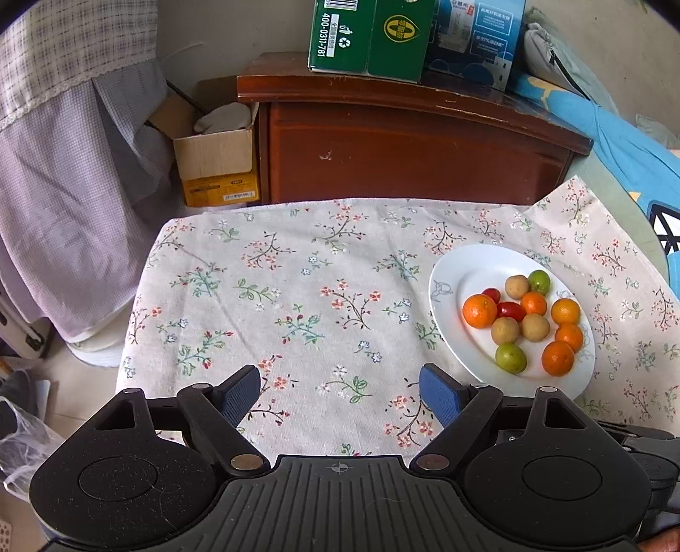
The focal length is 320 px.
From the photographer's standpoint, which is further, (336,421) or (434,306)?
(434,306)

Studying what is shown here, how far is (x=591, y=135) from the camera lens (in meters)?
0.328

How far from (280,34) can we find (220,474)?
2.457 feet

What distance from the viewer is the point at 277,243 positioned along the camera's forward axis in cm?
33.4

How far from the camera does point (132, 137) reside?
323 millimetres

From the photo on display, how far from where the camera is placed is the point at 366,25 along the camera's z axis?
0.721 ft

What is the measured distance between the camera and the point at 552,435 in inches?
2.37

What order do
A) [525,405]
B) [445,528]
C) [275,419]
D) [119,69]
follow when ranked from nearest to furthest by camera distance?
[445,528] → [525,405] → [275,419] → [119,69]

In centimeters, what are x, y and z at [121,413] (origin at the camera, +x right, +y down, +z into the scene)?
(-6.7, 3.7, 7.5)

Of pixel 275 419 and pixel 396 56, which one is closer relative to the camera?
pixel 275 419

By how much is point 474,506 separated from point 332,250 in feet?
0.981

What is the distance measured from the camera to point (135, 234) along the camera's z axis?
0.404 m

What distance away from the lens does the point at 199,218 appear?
1.111ft

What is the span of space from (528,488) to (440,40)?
0.629 metres

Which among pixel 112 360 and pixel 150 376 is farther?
pixel 112 360

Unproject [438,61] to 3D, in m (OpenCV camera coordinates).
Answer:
(0.177, -0.423, 0.444)

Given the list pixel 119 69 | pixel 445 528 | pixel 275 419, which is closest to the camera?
pixel 445 528

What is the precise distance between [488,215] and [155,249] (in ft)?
1.436

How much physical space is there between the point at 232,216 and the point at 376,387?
0.818 ft

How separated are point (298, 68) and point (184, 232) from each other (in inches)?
8.74

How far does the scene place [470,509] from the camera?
0.045m

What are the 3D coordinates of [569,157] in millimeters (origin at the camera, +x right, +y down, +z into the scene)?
(355, -212, 366)

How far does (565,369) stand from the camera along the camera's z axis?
0.754 feet
